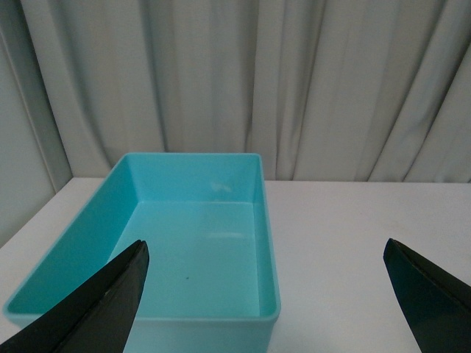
range to the turquoise bin near column 267, row 243 from gripper tips: 23 cm
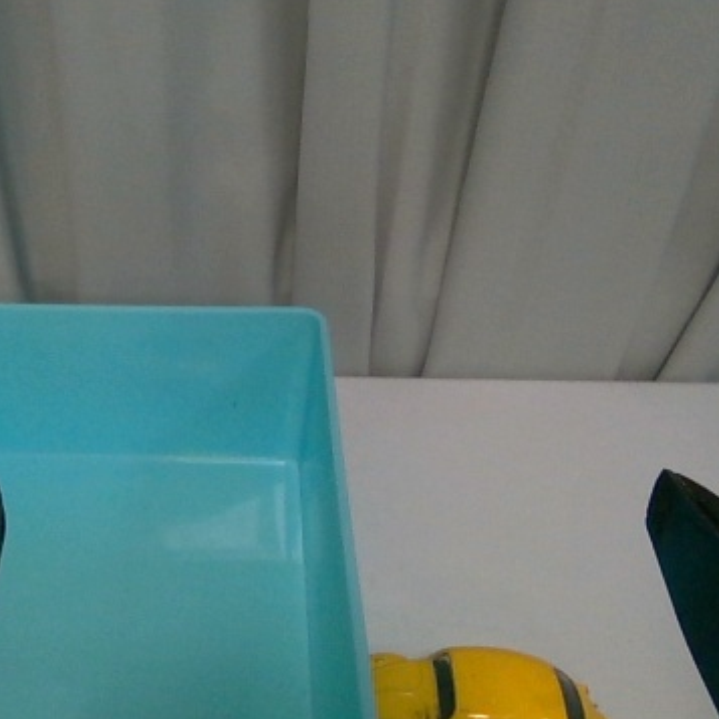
range to the yellow beetle toy near column 494, row 717 from gripper tips: 25 cm
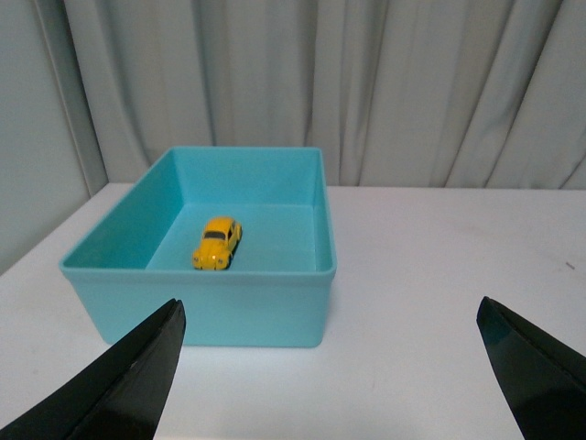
range to the bin near column 230, row 313 from gripper tips: 26 cm
